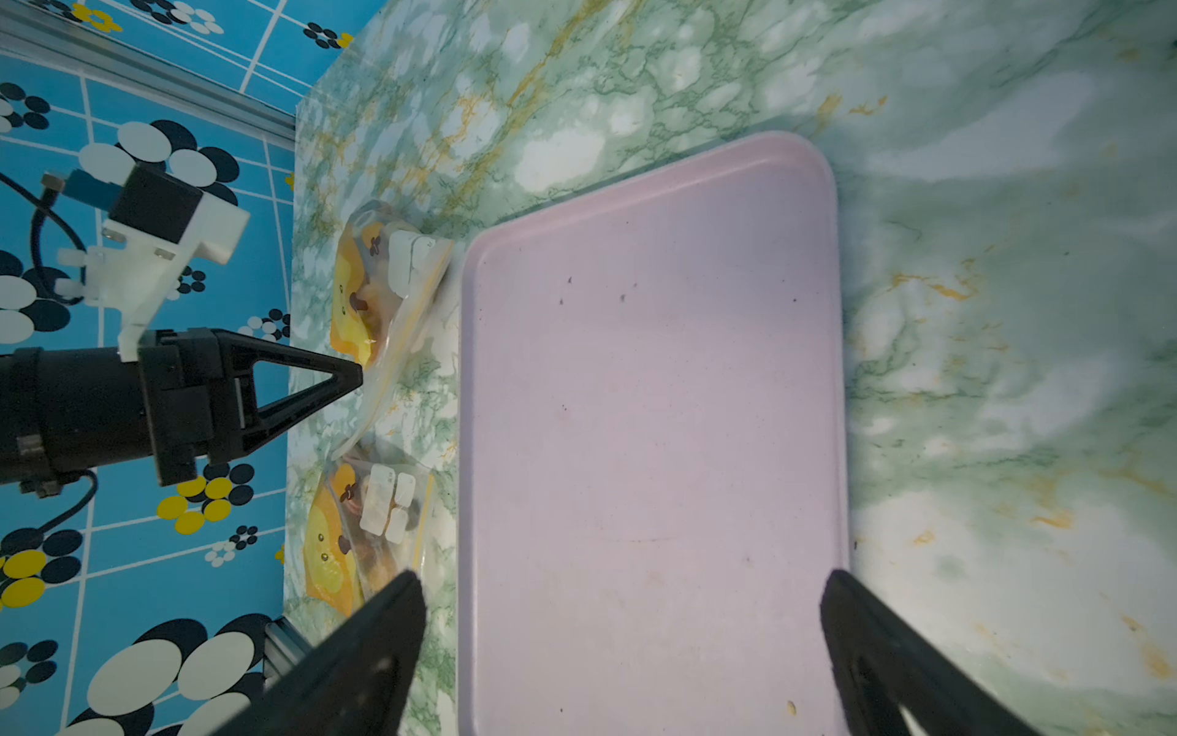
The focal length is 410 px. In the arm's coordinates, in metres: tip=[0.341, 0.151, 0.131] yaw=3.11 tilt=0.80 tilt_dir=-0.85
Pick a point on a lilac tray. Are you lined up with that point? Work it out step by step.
Lilac tray: pixel (651, 519)
Where the gripper would land if it went straight down: (758, 497)
Error right in the picture ≈ -0.057 m
Error up in the picture ≈ -0.020 m
Picture right, in the arm's axes = (cos(yaw), sin(yaw)) = (cos(3.11), sin(3.11)) = (-1.000, 0.032)
Picture up, in the arm's axes = (-sin(yaw), cos(yaw)) = (-0.032, -1.000)
Move = error right · picture right + error up · picture up = -0.057 · (-1.000, 0.032) + (-0.020) · (-0.032, -1.000) = (0.058, 0.018) m
New position = tip + move = (0.341, 0.151) + (0.058, 0.018) = (0.399, 0.169) m
Length of the move = √(0.058² + 0.018²) = 0.061 m
Lined up (within 0.02 m)? 0.061 ≥ 0.02, so no
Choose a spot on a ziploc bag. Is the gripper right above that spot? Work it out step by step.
Ziploc bag: pixel (390, 262)
Where the gripper would land if it went straight down: (758, 497)
Error right in the picture ≈ -0.303 m
Error up in the picture ≈ 0.151 m
Picture right, in the arm's axes = (cos(yaw), sin(yaw)) = (cos(3.11), sin(3.11)) = (-1.000, 0.032)
Picture up, in the arm's axes = (-sin(yaw), cos(yaw)) = (-0.032, -1.000)
Move = error right · picture right + error up · picture up = -0.303 · (-1.000, 0.032) + 0.151 · (-0.032, -1.000) = (0.298, -0.161) m
New position = tip + move = (0.341, 0.151) + (0.298, -0.161) = (0.639, -0.010) m
Length of the move = √(0.298² + (-0.161)²) = 0.339 m
Lined up (within 0.02 m)? 0.339 ≥ 0.02, so no
